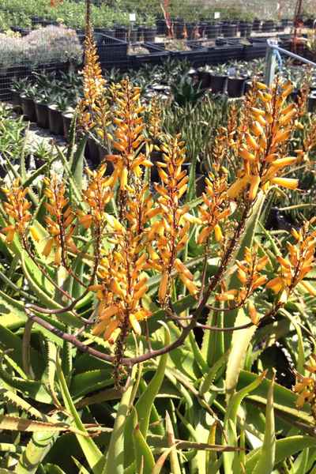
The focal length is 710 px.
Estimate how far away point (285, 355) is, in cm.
259.4
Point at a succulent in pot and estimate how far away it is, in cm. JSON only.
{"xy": [57, 114], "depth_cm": 493.3}
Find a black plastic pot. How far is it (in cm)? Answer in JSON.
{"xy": [92, 153], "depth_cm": 451.5}
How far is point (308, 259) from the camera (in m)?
1.998
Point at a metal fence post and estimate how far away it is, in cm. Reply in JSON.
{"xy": [270, 63], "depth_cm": 353.5}
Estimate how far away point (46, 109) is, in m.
5.057
